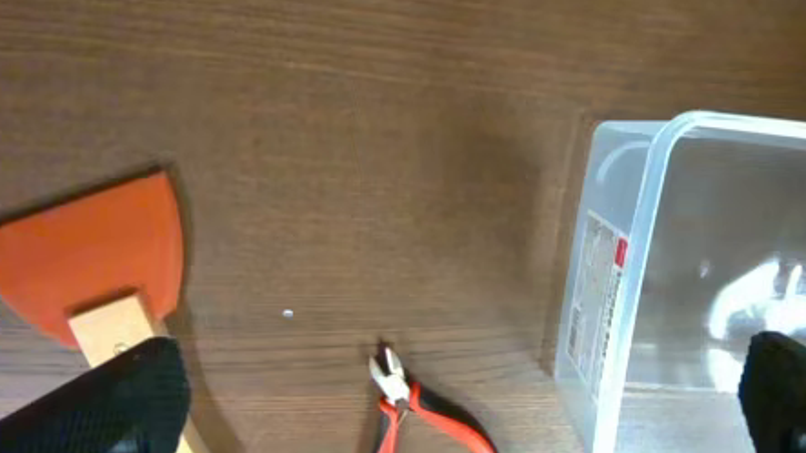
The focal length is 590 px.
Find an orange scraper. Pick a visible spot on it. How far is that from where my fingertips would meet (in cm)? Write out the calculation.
Where the fingertips would meet: pixel (462, 367), depth: about 9.5 cm
Orange scraper: pixel (80, 264), depth: about 29.3 cm
Forward = object depth - fingertip depth = 29.3 - 9.5 = 19.8 cm
Right of the fingertips: about -19.3 cm
Down from the fingertips: about 2.0 cm
Straight-line distance = sqrt(forward^2 + right^2 + down^2) = sqrt(19.8^2 + (-19.3)^2 + 2.0^2) = 27.7 cm
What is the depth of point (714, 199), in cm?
35.4
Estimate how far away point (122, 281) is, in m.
0.30
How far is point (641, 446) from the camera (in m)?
0.37
